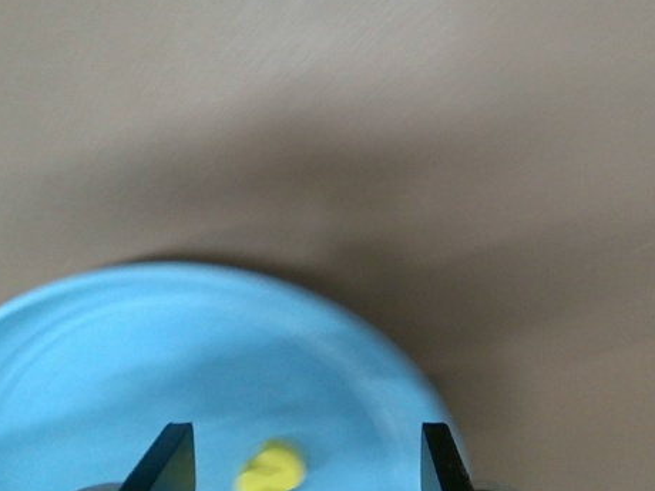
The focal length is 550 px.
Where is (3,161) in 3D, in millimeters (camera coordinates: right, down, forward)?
(-105, -27, 181)

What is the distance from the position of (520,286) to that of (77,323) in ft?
0.501

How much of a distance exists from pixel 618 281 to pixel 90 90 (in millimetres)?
194

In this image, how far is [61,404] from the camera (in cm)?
19.4

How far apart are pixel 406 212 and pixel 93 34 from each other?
11.5 cm

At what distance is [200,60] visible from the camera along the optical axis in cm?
17.5

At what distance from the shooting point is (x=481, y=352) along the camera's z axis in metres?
0.203

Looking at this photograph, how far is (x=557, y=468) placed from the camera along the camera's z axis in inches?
8.57

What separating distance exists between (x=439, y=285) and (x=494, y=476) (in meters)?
0.085

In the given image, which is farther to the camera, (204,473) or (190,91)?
(204,473)

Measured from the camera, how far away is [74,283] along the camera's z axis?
6.66 inches

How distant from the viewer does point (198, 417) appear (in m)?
0.197

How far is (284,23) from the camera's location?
6.79 inches

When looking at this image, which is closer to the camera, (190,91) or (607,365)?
(190,91)

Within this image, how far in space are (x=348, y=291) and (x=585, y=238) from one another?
8.7cm

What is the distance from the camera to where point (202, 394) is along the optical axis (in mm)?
195

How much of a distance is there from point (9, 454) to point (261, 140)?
5.60 inches

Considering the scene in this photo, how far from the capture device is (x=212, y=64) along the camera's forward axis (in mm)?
175

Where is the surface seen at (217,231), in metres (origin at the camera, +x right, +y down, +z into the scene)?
(-0.037, -0.005, 0.188)

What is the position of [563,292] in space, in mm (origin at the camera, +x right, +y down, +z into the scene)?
(86, 17, 198)

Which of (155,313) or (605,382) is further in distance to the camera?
(605,382)
